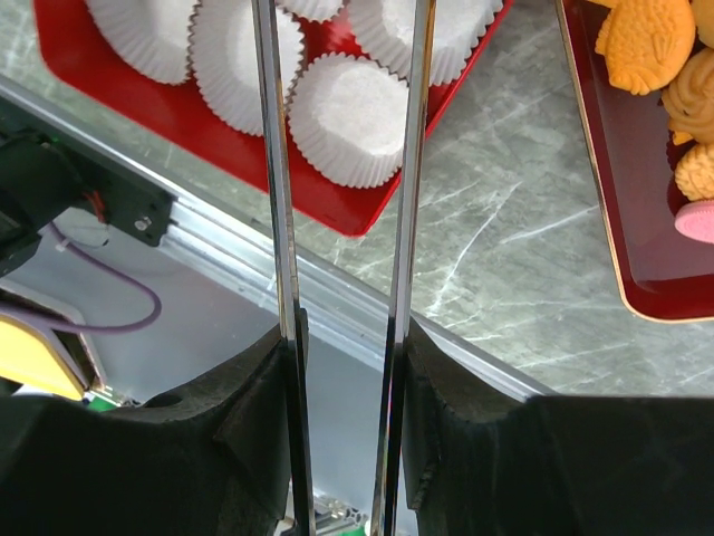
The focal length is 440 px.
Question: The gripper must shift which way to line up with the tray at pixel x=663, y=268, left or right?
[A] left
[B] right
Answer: B

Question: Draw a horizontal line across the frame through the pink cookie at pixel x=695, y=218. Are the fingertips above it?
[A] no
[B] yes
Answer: A

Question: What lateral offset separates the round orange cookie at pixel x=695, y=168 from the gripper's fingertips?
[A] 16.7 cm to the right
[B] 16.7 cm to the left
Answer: A

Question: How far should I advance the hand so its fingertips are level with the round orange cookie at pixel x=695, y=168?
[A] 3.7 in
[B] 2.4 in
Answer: A

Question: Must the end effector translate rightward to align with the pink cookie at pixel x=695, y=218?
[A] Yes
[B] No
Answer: A

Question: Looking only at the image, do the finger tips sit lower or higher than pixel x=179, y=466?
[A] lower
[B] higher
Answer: B

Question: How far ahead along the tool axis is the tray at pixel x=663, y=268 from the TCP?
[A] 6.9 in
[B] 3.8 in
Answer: B

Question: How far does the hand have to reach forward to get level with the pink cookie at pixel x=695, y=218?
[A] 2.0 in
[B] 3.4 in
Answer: B

